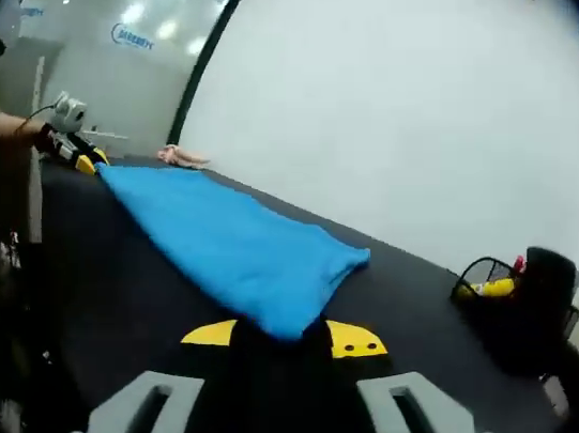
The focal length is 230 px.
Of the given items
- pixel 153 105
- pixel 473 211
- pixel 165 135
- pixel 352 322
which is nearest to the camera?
pixel 352 322

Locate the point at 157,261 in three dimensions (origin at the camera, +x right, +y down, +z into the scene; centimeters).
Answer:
(-11.0, 3.7, 16.3)

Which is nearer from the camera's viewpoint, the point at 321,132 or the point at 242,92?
the point at 321,132

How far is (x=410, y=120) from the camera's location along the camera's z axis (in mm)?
579

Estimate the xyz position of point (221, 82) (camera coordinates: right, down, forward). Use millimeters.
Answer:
(-332, -658, 932)

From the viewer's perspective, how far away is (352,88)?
656 mm

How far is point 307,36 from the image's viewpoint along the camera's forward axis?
716mm

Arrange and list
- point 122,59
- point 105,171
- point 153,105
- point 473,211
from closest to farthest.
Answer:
point 105,171 → point 473,211 → point 122,59 → point 153,105

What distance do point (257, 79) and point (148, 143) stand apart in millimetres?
648

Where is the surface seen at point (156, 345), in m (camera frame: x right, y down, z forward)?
(-0.067, 0.066, 0.087)

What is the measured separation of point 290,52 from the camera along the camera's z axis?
2.480 feet

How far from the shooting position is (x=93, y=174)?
1.000 ft

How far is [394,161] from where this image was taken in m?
0.61

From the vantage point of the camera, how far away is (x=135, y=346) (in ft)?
0.26

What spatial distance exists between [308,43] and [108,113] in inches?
36.71

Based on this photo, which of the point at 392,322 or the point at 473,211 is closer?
the point at 392,322

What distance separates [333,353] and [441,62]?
873mm

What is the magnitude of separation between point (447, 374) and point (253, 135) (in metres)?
0.90

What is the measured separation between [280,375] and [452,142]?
2.355 ft

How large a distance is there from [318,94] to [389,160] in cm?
34.3

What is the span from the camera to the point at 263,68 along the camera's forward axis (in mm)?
816

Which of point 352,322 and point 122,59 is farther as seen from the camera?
point 122,59

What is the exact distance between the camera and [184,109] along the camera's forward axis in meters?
1.03
